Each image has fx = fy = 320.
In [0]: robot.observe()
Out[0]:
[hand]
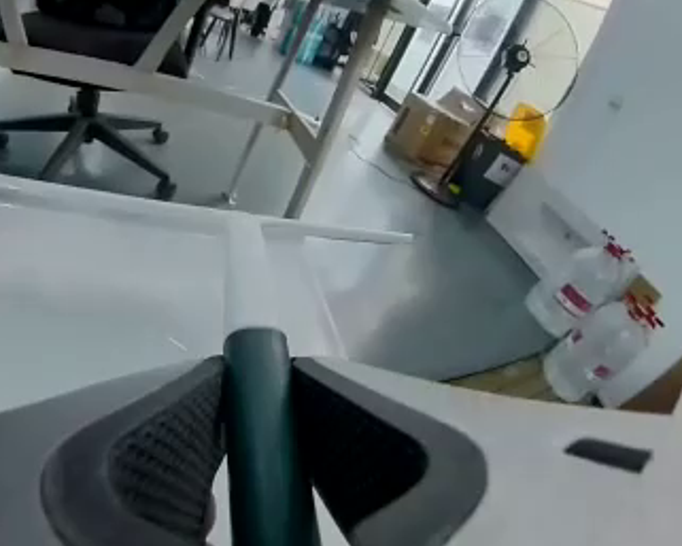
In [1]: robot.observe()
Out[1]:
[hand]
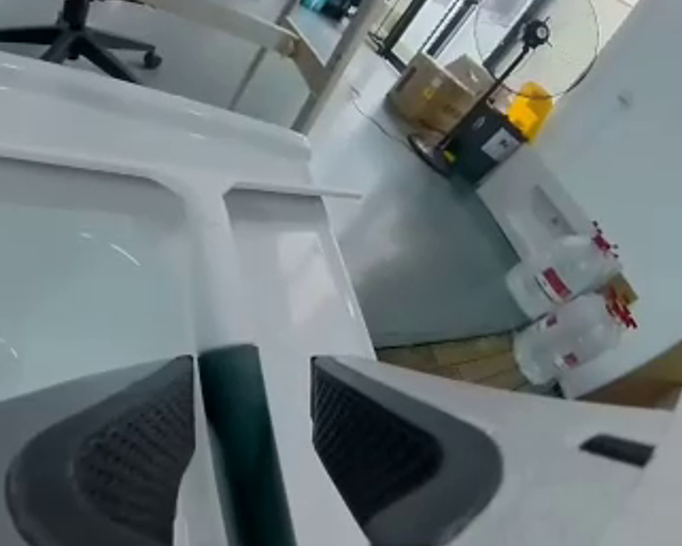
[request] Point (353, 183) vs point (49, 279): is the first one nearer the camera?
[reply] no
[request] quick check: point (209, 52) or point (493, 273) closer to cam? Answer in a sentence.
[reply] Comparing point (209, 52) and point (493, 273), the smaller distance from the camera belongs to point (209, 52).
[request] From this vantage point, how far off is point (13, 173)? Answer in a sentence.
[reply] Point (13, 173) lies at roughly 98 mm from the camera.
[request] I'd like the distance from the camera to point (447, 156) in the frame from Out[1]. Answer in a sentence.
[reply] Seen from the camera, point (447, 156) in the frame from Out[1] lies at a depth of 2351 mm.
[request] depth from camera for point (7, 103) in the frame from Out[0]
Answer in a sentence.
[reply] The depth of point (7, 103) in the frame from Out[0] is 713 mm.
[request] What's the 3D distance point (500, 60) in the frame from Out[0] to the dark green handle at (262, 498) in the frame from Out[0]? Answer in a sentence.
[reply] The segment joining point (500, 60) in the frame from Out[0] and the dark green handle at (262, 498) in the frame from Out[0] has a length of 3652 mm.
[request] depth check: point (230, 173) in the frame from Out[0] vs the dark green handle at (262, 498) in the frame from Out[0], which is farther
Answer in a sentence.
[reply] For point (230, 173) in the frame from Out[0] versus the dark green handle at (262, 498) in the frame from Out[0], the deeper object is point (230, 173) in the frame from Out[0].
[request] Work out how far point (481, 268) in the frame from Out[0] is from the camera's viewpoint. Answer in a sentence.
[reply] Measured from the camera, point (481, 268) in the frame from Out[0] is 1761 mm away.
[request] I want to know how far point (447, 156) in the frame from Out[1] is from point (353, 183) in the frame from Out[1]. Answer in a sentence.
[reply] Going straight from point (447, 156) in the frame from Out[1] to point (353, 183) in the frame from Out[1] covers 1369 mm.
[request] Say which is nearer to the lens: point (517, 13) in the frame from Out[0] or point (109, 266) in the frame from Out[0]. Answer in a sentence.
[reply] Of point (517, 13) in the frame from Out[0] and point (109, 266) in the frame from Out[0], the one in front from the camera's view is point (109, 266) in the frame from Out[0].
